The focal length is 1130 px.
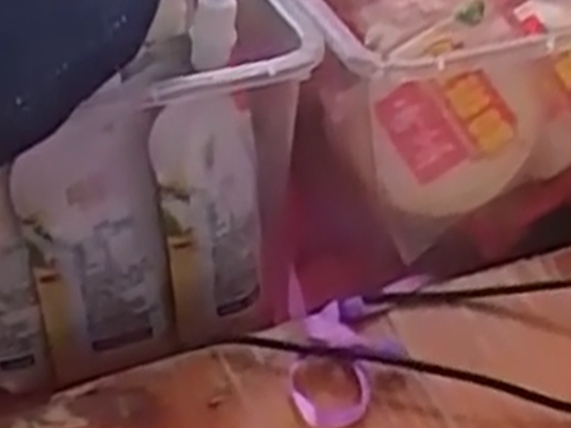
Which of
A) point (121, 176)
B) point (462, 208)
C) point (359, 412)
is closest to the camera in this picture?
point (359, 412)

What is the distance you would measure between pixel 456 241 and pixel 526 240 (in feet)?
0.114

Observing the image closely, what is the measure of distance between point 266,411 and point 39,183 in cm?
11.6

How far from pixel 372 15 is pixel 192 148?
173 mm

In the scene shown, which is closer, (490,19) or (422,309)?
(422,309)

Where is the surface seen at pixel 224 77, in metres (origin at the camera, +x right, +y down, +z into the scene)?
(-0.022, -0.049, 0.409)

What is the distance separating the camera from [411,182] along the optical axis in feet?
1.566

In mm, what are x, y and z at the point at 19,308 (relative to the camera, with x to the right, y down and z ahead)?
(-107, 38, 451)

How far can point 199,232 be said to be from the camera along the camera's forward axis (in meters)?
0.454

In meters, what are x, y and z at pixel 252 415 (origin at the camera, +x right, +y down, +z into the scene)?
(-0.012, 0.072, 0.400)

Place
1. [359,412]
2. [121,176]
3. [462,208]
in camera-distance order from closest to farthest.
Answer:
[359,412] → [121,176] → [462,208]

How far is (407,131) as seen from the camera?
19.16 inches

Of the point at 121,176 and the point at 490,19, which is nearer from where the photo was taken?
the point at 121,176

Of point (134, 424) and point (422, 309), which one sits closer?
point (134, 424)

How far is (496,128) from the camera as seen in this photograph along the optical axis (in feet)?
1.591

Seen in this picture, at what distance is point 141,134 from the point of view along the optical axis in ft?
1.376

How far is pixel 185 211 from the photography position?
1.451ft

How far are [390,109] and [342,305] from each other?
0.319 ft

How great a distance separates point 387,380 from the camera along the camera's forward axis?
413 mm

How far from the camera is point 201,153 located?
0.443 metres

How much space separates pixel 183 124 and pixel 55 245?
0.069 m

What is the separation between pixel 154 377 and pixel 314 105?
0.151 metres

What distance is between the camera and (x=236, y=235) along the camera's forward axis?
0.480m
